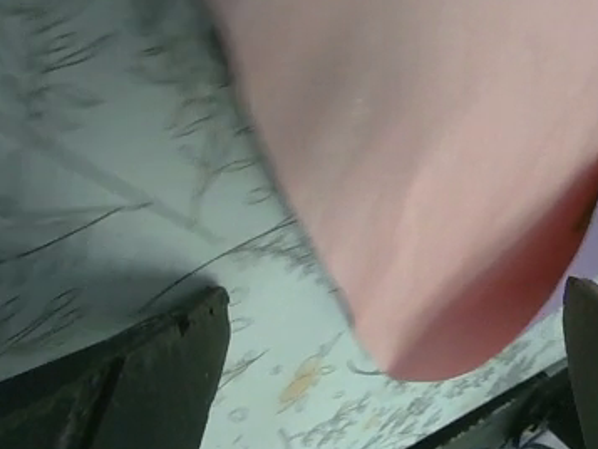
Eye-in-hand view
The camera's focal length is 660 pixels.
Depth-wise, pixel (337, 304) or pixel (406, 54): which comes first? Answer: pixel (406, 54)
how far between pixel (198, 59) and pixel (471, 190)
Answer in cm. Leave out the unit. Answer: 12.8
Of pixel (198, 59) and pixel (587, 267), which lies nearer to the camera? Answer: pixel (198, 59)
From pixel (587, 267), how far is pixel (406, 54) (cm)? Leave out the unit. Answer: 25.8
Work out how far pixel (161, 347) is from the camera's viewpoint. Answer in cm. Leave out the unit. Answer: 12.1
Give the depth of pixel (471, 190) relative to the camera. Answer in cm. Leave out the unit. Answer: 21.3
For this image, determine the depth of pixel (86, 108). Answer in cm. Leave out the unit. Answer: 10.2
